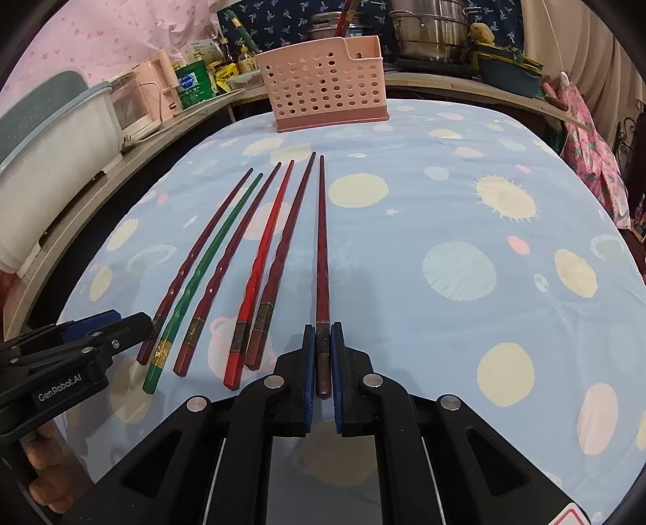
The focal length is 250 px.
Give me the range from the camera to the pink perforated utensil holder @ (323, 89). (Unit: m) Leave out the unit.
0.306
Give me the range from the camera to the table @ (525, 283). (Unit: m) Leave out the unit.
0.122
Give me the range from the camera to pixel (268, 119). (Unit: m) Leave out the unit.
0.445
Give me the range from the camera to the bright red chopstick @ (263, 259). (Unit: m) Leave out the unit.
0.173
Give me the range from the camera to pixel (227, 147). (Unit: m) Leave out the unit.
0.366
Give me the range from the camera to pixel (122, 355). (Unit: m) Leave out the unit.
0.141
